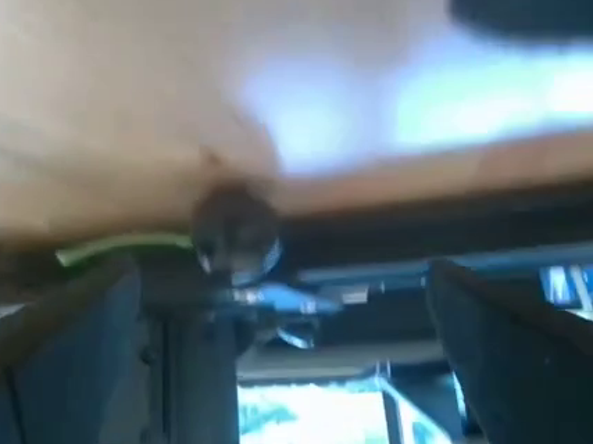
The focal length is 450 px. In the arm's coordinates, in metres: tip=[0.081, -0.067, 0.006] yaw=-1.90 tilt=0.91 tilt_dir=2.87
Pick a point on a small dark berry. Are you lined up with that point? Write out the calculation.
Small dark berry: pixel (236, 233)
Spot straight below the gripper: (280, 216)
Gap right in the picture ≈ -0.011 m
Gap up in the picture ≈ -0.001 m
Picture right, in the arm's axes = (cos(yaw), sin(yaw)) = (cos(-1.90), sin(-1.90)) = (-0.323, -0.946)
Picture up, in the arm's axes = (-sin(yaw), cos(yaw)) = (0.946, -0.323)
Move = gap right × picture right + gap up × picture up = -0.011 × (-0.323, -0.946) + (-0.001) × (0.946, -0.323) = (0.003, 0.011) m
Goal = tip + move = (0.081, -0.067) + (0.003, 0.011) = (0.084, -0.056) m
Distance to move = √(0.003² + 0.011²) = 0.011 m
Lined up (within 0.02 m)? 0.011 < 0.02, so yes
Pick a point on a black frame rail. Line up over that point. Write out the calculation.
Black frame rail: pixel (353, 276)
Spot straight below the gripper: (280, 216)
Gap right in the picture ≈ 0.026 m
Gap up in the picture ≈ -0.038 m
Picture right, in the arm's axes = (cos(yaw), sin(yaw)) = (cos(-1.90), sin(-1.90)) = (-0.323, -0.946)
Picture up, in the arm's axes = (-sin(yaw), cos(yaw)) = (0.946, -0.323)
Move = gap right × picture right + gap up × picture up = 0.026 × (-0.323, -0.946) + (-0.038) × (0.946, -0.323) = (-0.044, -0.012) m
Goal = tip + move = (0.081, -0.067) + (-0.044, -0.012) = (0.037, -0.079) m
Distance to move = √((-0.044)² + (-0.012)²) = 0.046 m
Lined up before moving (within 0.02 m)? 0.046 ≥ 0.02, so no
